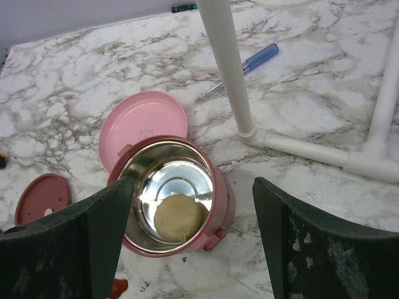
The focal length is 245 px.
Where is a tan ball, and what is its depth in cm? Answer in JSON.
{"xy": [180, 214], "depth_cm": 29.4}
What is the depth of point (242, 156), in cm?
44.3
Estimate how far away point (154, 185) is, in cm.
35.1
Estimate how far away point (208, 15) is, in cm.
19.3
